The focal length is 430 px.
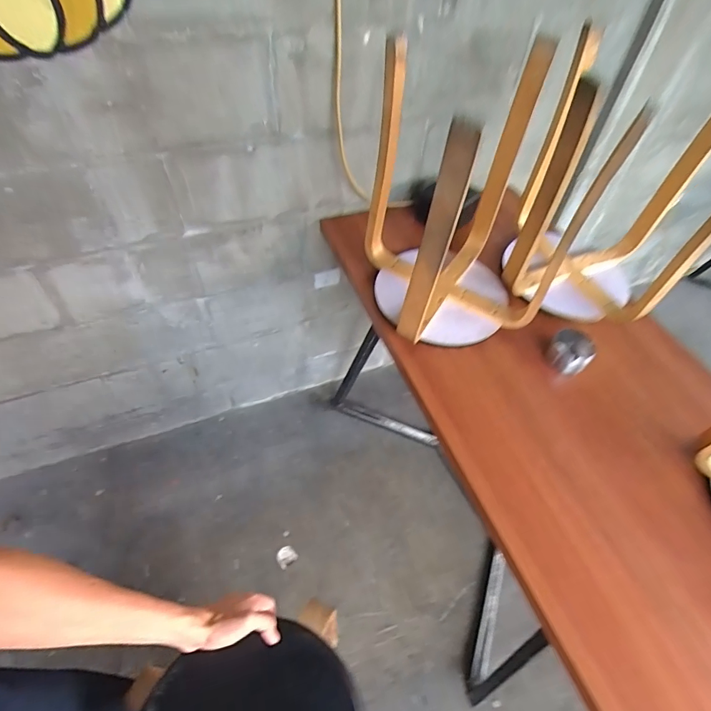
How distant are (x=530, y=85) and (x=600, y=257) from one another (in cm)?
47.6

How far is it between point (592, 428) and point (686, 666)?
35.8cm

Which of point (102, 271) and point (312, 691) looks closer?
point (312, 691)

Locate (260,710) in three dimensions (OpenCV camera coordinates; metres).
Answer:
(-0.115, 0.431, 0.517)

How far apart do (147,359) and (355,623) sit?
37.87 inches

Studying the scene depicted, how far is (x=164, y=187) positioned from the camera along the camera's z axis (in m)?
0.906

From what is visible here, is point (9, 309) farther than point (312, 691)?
Yes

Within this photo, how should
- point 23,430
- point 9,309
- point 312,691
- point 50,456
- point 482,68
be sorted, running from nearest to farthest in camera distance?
point 312,691
point 9,309
point 482,68
point 23,430
point 50,456

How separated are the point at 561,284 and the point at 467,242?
0.795 feet

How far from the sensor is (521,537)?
2.243 ft

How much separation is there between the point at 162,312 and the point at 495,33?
1.098 m

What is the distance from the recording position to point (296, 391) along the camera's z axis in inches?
63.73

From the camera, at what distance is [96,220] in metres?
0.892

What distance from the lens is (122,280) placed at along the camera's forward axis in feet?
3.319

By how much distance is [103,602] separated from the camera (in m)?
0.457

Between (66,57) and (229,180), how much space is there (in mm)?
379

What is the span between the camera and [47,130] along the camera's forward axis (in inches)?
29.68

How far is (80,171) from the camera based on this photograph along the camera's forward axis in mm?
813

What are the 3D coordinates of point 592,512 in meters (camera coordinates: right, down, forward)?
(0.387, 0.256, 0.696)

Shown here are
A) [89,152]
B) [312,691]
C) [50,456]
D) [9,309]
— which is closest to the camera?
[312,691]

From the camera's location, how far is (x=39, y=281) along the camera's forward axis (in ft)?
3.077

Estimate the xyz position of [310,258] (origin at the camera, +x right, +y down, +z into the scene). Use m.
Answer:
(-0.123, -0.268, 1.177)

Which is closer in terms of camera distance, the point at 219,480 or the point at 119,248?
the point at 119,248
